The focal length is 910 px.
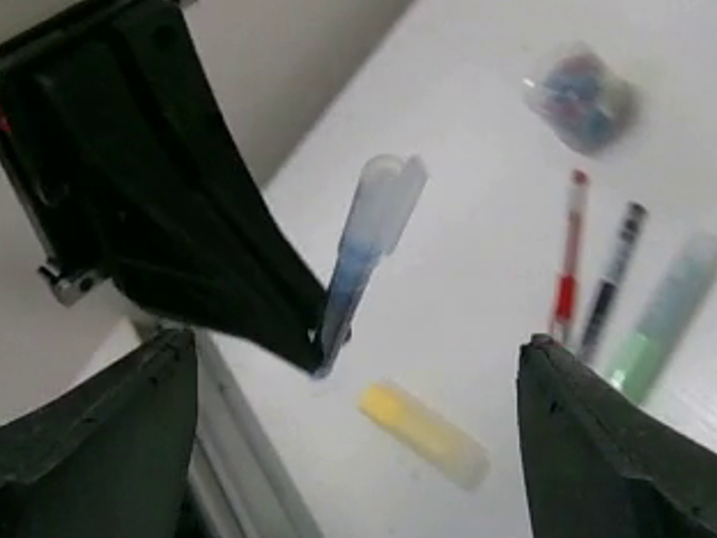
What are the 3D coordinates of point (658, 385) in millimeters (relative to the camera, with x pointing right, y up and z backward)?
(175, -68, -523)

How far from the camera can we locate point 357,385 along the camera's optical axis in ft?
2.289

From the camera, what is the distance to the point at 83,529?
98mm

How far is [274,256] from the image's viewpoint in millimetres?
293

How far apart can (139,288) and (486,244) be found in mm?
391

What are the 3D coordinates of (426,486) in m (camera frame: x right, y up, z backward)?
(0.046, -0.144, -0.606)

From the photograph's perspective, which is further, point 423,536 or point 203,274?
point 423,536

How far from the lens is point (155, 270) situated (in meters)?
0.312

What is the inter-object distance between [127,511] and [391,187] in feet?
0.357

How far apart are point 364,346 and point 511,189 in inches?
6.56

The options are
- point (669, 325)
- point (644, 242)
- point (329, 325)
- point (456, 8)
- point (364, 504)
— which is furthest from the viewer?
point (456, 8)

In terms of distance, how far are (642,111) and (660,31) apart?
0.229ft

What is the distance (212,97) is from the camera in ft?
0.958

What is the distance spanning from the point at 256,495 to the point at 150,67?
1.650 ft

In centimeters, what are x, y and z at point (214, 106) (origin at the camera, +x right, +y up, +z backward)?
(-4.6, 5.3, -29.3)

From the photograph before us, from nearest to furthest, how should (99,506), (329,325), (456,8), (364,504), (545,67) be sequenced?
(99,506)
(329,325)
(364,504)
(545,67)
(456,8)

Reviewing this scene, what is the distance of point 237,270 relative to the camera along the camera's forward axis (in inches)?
11.35

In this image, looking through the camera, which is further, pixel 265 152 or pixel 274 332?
pixel 265 152

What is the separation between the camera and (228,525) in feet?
2.343

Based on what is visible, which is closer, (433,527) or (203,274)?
(203,274)

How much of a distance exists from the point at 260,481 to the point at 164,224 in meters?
0.475

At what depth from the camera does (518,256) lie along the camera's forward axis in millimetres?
643

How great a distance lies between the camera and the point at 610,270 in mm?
582
